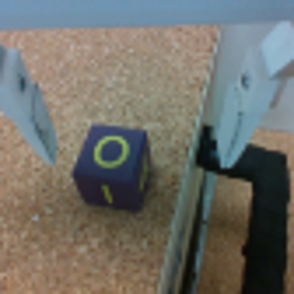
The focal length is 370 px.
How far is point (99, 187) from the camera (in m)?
0.202
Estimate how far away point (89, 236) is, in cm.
21.1
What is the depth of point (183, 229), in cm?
31.3
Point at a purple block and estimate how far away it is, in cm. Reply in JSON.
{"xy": [110, 169], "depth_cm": 19.5}
